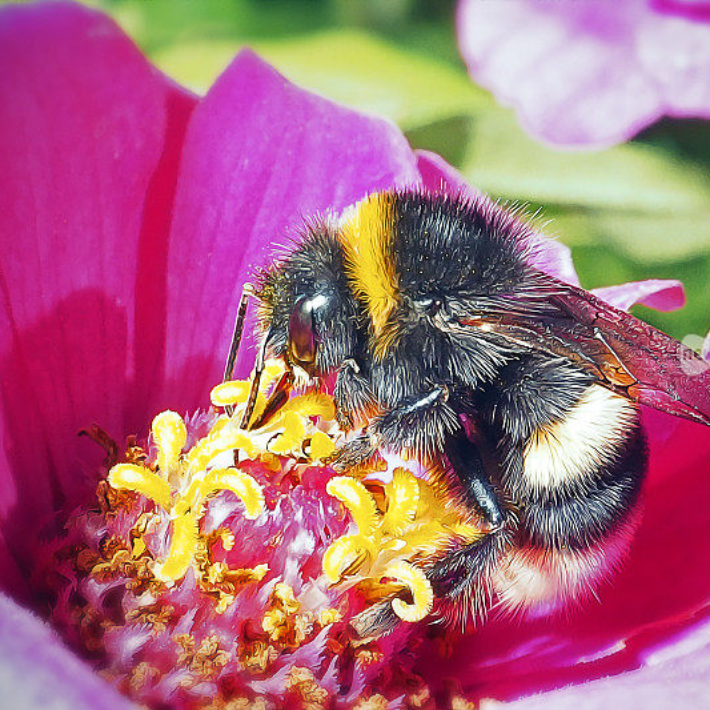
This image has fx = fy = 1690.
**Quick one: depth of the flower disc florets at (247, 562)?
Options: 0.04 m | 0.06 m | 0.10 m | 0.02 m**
0.06 m

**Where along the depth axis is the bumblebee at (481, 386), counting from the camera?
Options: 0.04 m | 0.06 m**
0.06 m

